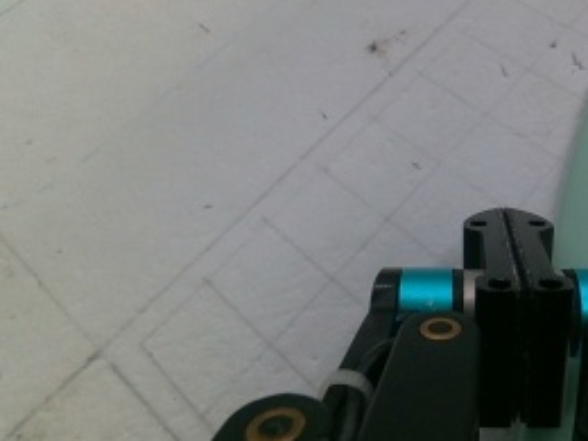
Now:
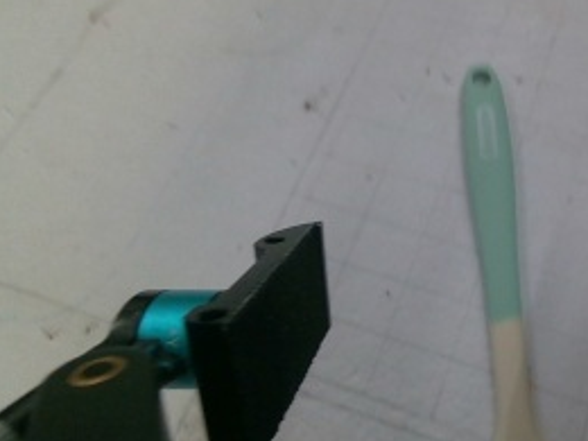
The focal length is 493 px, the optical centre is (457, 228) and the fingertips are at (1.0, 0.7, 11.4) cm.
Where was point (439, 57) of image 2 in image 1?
[576, 31]
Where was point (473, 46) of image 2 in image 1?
out of view
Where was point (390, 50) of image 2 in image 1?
[510, 6]
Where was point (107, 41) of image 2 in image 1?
out of view
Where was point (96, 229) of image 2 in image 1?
[61, 125]
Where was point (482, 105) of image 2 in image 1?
out of view
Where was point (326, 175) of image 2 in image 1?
[359, 144]
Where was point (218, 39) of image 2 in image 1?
out of view
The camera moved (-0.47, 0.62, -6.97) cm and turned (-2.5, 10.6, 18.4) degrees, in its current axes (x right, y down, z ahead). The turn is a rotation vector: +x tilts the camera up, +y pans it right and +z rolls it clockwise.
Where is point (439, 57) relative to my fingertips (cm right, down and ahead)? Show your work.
Same point in image 1: (576, 31)
Lens distortion: small
Without the rotation = (576, 31) rotated by (2.5, -10.6, -18.4) degrees = (414, -4)
Shift in y = -4 - 57 = -61 px
Pixels from centre = -4 - 228 = -232 px
Depth = (focal length · move down - pixels from centre · move ahead) / shift = (493 · 0.62 - (-232) · (-6.97)) / (-61) = (305.66 - 1617.04) / (-61) = -1311.38 / (-61) = 21.5 cm
Right of the camera = (x - centre x) · depth / focal length = (439 - 457) · 21.5 / 493 = -0.8 cm
Down from the camera = (y - centre y) · depth / focal length = (57 - 228) · 21.5 / 493 = -7.5 cm
From the fingertips = (right, down, depth) - fingertips = (-0.8, -7.5, 21.5) - (1.0, 0.7, 11.4) = (-1.8, -8.2, 10.1) cm
Between the fingers? no
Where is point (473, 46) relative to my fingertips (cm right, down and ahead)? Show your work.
Same point in image 1: out of view, so can't triangulate
Estimated depth ≈ 21.4 cm
Right of the camera = (x - centre x) · depth / focal length = (473 - 457) · 21.4 / 493 = 0.7 cm
Down from the camera = (y - centre y) · depth / focal length = (46 - 228) · 21.4 / 493 = -7.9 cm
From the fingertips = (right, down, depth) - fingertips = (0.7, -7.9, 21.4) - (1.0, 0.7, 11.4) = (-0.3, -8.6, 10.0) cm
Between the fingers? no
